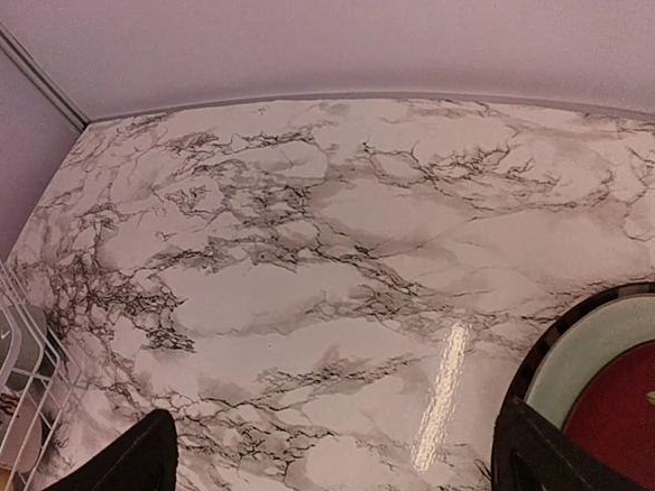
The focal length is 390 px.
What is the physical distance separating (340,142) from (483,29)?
19.1 cm

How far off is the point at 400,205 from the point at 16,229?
0.780 meters

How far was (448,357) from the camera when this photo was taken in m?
0.262

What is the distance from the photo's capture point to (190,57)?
0.478 metres

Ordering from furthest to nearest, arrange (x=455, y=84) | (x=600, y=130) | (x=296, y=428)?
(x=455, y=84) > (x=600, y=130) > (x=296, y=428)

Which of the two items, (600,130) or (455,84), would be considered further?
(455,84)

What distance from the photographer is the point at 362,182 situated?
0.365m

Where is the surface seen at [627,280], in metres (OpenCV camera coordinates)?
(0.232, 0.029, 0.236)

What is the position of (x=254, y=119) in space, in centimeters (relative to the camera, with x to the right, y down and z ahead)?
(-9.5, -16.2, 47.3)

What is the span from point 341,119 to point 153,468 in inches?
15.64

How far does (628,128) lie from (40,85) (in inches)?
38.87

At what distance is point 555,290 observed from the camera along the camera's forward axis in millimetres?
256

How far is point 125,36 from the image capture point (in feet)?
1.527

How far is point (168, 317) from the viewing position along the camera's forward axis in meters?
0.361

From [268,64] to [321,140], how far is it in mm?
141

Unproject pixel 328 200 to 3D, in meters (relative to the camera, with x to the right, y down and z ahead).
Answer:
(0.001, -0.043, 0.368)

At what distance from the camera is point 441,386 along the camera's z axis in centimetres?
25.4

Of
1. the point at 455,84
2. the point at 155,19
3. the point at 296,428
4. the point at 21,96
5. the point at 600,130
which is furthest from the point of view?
the point at 21,96

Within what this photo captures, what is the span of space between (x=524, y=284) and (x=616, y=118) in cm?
21.7

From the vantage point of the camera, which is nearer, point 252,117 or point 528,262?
point 528,262

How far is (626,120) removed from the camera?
0.975 ft

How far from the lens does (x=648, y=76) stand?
0.874 feet

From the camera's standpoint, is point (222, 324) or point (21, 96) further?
point (21, 96)
